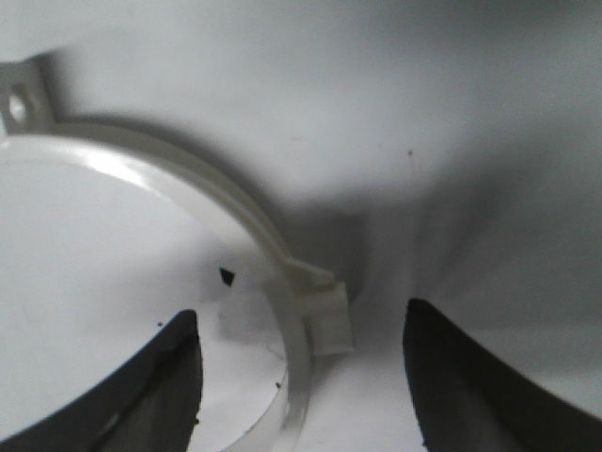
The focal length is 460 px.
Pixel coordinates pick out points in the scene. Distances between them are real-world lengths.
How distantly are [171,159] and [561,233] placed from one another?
0.353 ft

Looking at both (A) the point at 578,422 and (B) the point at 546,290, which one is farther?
(B) the point at 546,290

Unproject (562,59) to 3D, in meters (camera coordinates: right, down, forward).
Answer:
(0.066, -0.038, 0.116)

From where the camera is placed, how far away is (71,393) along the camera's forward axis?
15.0cm

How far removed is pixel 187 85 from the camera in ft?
0.393

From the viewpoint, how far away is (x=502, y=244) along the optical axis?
0.131 metres

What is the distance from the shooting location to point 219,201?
0.119 meters

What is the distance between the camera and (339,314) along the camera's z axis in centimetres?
12.9

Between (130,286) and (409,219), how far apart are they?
0.084 meters

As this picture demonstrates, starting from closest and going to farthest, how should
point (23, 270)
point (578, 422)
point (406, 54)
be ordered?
1. point (578, 422)
2. point (406, 54)
3. point (23, 270)

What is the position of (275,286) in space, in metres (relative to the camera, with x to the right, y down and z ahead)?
(-0.006, 0.019, 0.124)

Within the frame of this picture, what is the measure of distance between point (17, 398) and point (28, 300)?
3.7cm

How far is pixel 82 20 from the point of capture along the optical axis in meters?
0.116

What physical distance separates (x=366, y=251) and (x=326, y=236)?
1.2 centimetres

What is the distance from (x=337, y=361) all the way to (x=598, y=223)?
3.30 inches

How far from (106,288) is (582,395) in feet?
0.491

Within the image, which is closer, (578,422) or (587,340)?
(578,422)

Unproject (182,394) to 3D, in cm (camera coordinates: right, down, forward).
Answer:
(-2.3, 3.7, 9.5)

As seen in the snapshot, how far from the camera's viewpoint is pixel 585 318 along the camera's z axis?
0.450ft

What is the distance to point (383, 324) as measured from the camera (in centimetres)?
14.0

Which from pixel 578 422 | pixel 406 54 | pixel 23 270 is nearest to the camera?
pixel 578 422

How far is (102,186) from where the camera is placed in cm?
12.9
